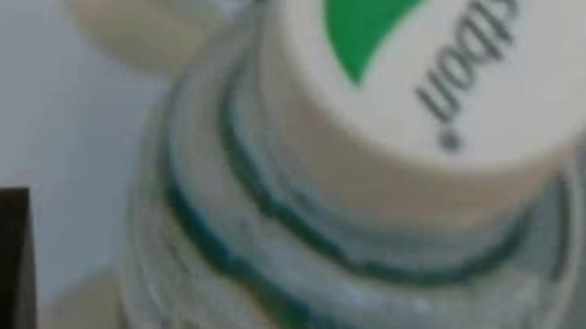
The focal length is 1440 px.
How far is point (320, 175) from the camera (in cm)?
14.3
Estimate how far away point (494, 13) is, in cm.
13.5
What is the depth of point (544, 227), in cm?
16.4
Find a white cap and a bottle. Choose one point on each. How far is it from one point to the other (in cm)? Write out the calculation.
White cap: at (432, 60), depth ≈ 13.3 cm
Bottle: at (348, 258), depth ≈ 15.5 cm
Gap across the image ≈ 2.3 cm
Depth gap = 15.5 - 13.3 = 2.2 cm
Straight-line distance = √(gap across the image² + depth gap²) = √(2.3² + 2.2²) = 3.2 cm
